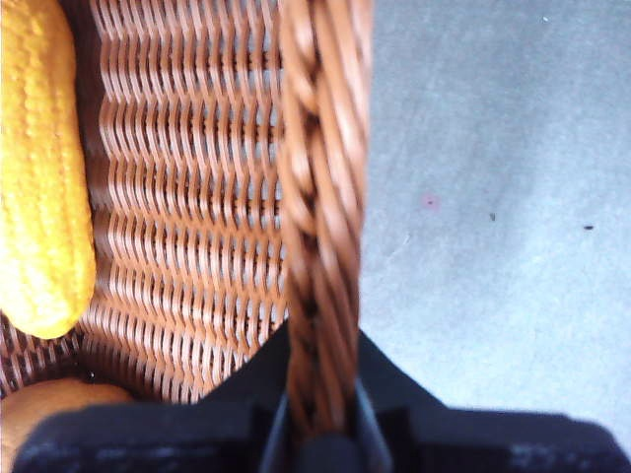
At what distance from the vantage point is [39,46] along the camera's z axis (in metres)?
0.185

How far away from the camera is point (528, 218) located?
10.64 inches

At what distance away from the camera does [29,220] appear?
0.189 m

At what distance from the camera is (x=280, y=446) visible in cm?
7.7

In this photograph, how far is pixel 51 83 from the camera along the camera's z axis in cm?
19.0

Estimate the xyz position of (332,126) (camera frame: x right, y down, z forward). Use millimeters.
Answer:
(2, -19, 78)

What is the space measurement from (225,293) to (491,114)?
186mm

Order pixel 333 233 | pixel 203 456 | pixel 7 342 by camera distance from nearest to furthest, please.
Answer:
pixel 203 456 < pixel 333 233 < pixel 7 342

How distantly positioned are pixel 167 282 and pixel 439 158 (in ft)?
0.565

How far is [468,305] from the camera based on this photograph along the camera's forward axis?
285mm

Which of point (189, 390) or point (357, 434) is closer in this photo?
point (357, 434)

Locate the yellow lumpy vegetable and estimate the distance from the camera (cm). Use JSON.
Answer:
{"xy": [38, 176], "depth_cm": 19.0}

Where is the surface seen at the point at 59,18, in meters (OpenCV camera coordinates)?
(-0.114, -0.094, 0.191)

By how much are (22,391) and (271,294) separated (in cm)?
14.7

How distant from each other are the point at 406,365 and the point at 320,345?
0.229 metres

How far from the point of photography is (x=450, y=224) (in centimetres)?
27.8

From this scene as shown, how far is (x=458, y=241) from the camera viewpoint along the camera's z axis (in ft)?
0.916

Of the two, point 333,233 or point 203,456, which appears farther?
point 333,233
